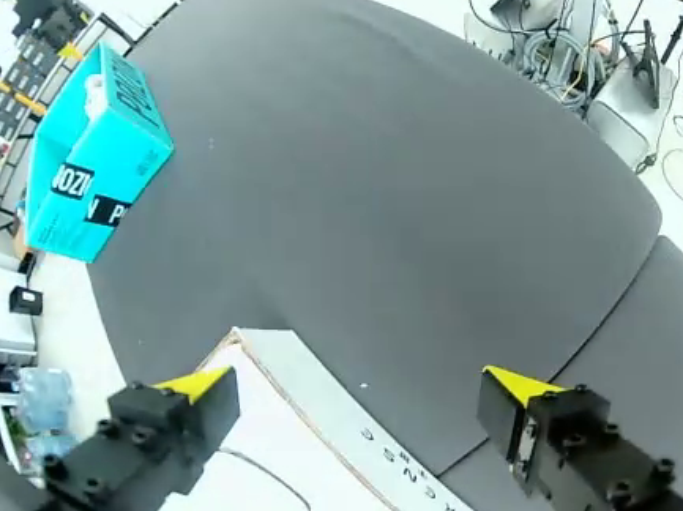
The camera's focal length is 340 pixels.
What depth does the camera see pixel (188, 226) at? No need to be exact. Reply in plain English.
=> In this image, the depth of pixel (188, 226) is roughly 0.43 m.
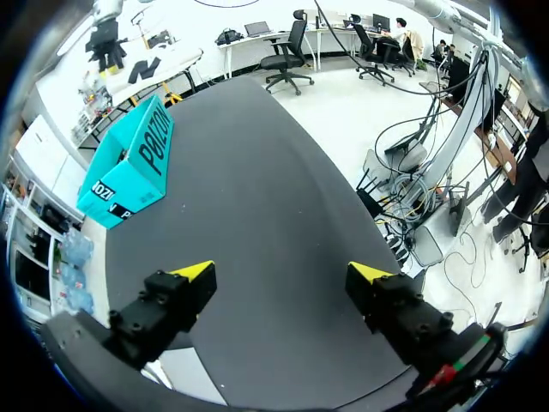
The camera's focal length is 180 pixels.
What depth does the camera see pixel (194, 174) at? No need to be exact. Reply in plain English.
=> In this image, the depth of pixel (194, 174) is roughly 0.43 m.
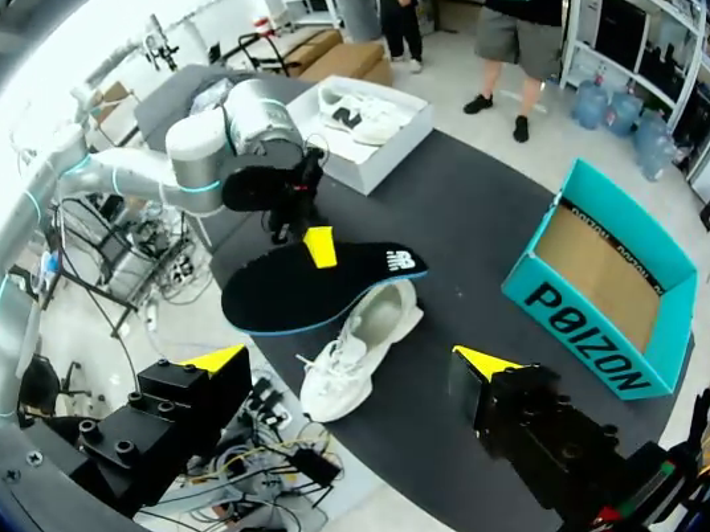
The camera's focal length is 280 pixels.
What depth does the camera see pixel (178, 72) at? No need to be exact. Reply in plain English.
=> In this image, the depth of pixel (178, 72) is roughly 1.78 m.
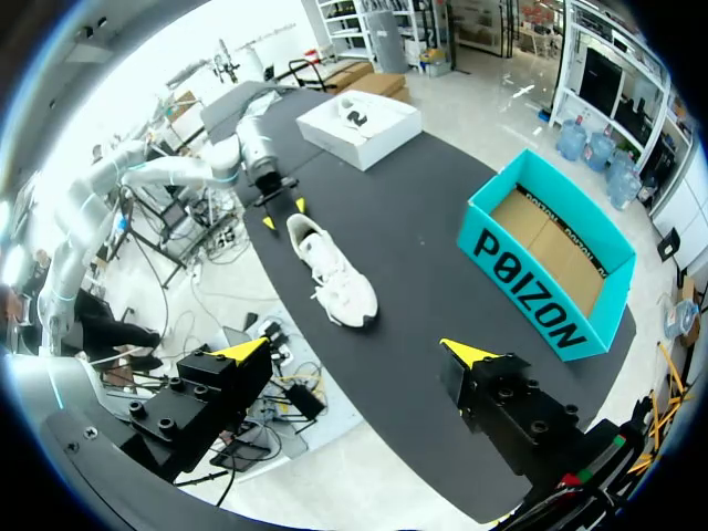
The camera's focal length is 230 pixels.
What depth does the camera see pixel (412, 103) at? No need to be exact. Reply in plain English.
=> In this image, the depth of pixel (412, 103) is roughly 2.19 m.
